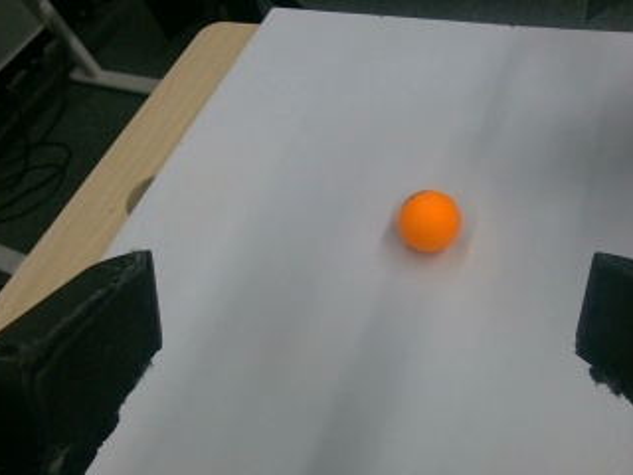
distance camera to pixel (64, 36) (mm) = 1490
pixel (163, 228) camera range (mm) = 353
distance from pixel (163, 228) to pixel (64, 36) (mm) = 1517
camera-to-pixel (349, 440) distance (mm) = 246
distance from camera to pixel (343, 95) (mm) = 381
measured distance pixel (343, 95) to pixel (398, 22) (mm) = 104
